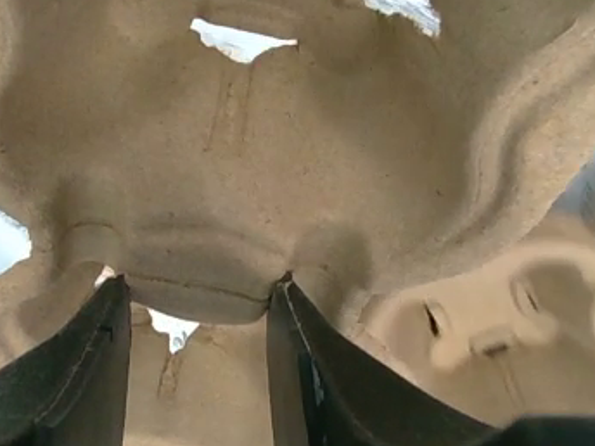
Point (x=18, y=301) is how far from the camera? Reply in plain English.
The camera is separated from point (x=18, y=301) by 5.8 inches.

Compute the norm of the vector from the carrier at (x=256, y=2) to point (x=18, y=301). Reply in plain English.
The distance from the carrier at (x=256, y=2) to point (x=18, y=301) is 3.3 inches.

Estimate, in the real 3D scene, the distance from point (x=73, y=47) to point (x=19, y=360). Reply in plain English.
A string stretched from point (x=73, y=47) to point (x=19, y=360) would measure 2.2 inches.

Which sits closer to the camera, point (x=19, y=360) or point (x=185, y=87), in this frame? Reply in plain English.
In this photo, of point (x=19, y=360) and point (x=185, y=87), the one closer to the camera is point (x=19, y=360).

Let me know the depth of point (x=73, y=47). Reply in plain English.
Point (x=73, y=47) sits 4.6 inches from the camera.

What's the distance to the carrier at (x=256, y=2) from the camera position? Reply in plain English.
In camera coordinates, the carrier at (x=256, y=2) has a depth of 5.1 inches.

Are the camera and point (x=102, y=232) separated by more than 3 inches? True or false?
True.

Can you tell how far point (x=471, y=78) is from the camera? Reply in plain English.
From the viewpoint of this photo, point (x=471, y=78) is 4.2 inches away.

